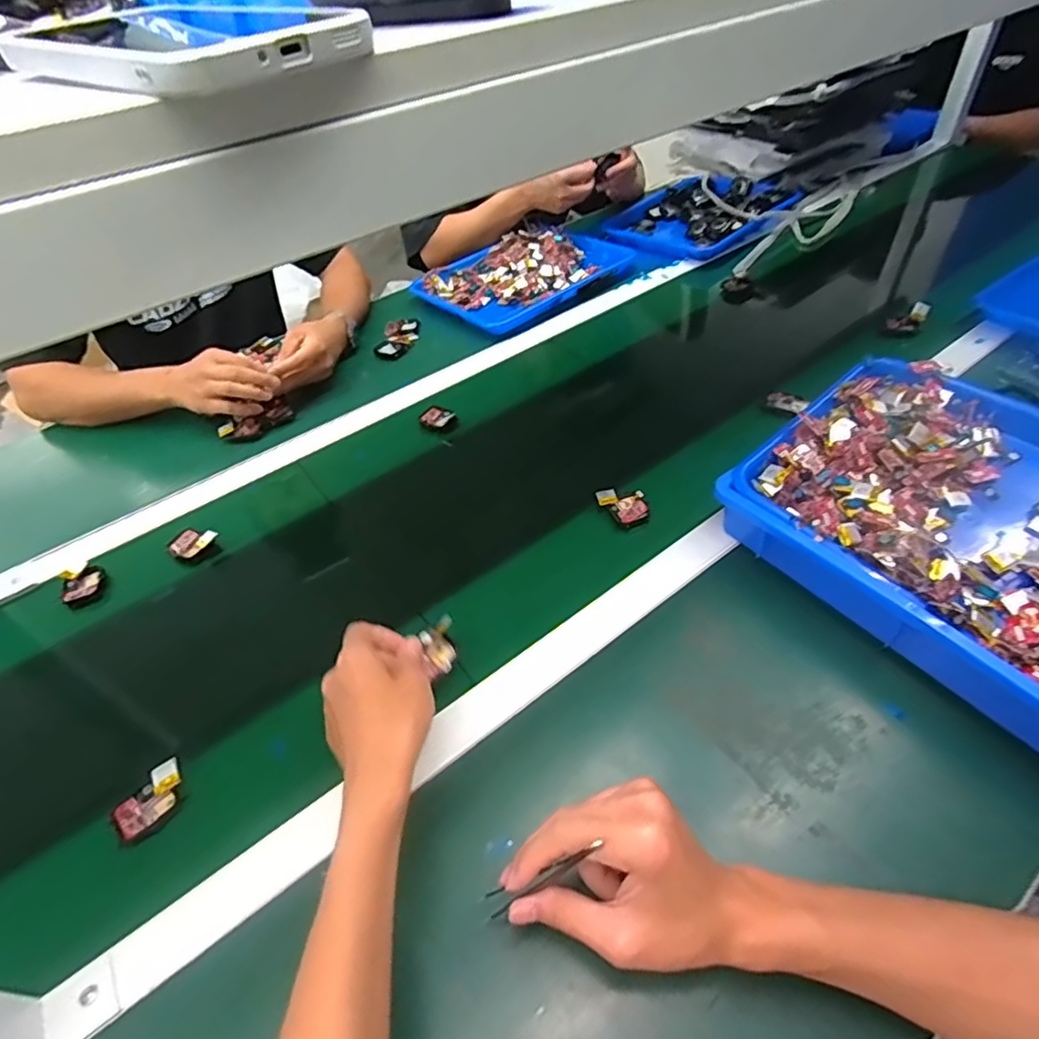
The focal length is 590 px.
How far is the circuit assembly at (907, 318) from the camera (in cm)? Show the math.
Edge pixels: (886, 333), (931, 306)
Actual size ≈ 7.5 cm
Apparent size = √((931 − 886)² + (333 − 306)²) = 52 px
Depth = focal length × actual size ÷ apparent size = 590 × 7.5 ÷ 52 = 85.1 cm
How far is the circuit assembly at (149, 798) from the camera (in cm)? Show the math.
Edge pixels: (180, 770), (117, 835)
Actual size ≈ 6.9 cm
Apparent size = √((180 − 117)² + (835 − 770)²) = 91 px
Depth = focal length × actual size ÷ apparent size = 590 × 6.9 ÷ 91 = 44.7 cm
